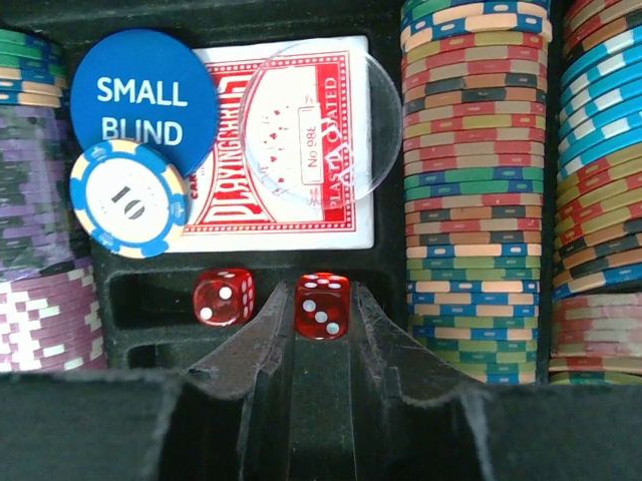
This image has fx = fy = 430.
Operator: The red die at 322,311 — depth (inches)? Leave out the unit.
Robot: 5.5
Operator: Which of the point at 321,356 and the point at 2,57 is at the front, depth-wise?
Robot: point at 2,57
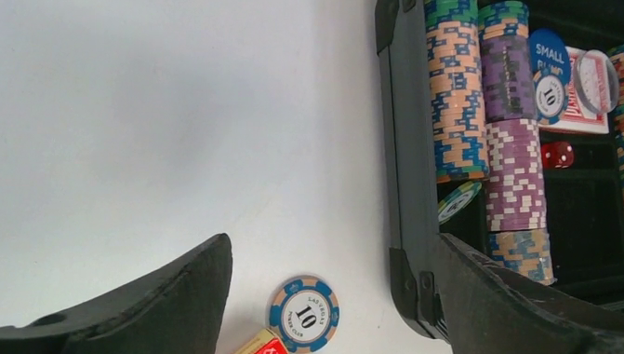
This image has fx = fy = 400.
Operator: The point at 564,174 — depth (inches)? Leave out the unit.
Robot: 11.3
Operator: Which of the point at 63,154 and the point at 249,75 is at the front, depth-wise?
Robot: point at 63,154
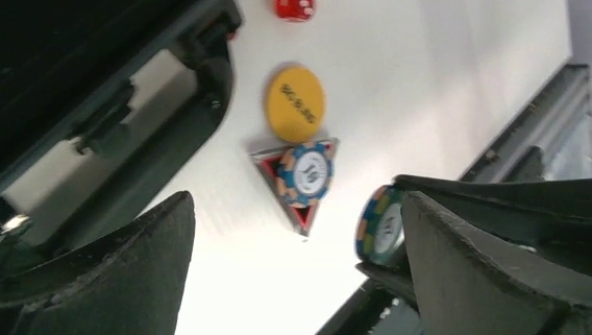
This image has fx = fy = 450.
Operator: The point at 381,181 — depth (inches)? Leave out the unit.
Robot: 14.1
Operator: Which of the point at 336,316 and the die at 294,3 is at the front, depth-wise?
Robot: die at 294,3
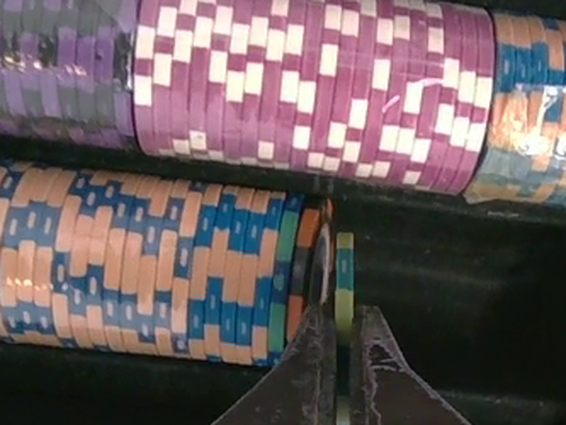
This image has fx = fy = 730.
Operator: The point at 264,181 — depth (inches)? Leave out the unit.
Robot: 6.5
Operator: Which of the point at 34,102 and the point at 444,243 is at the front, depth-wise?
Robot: point at 34,102
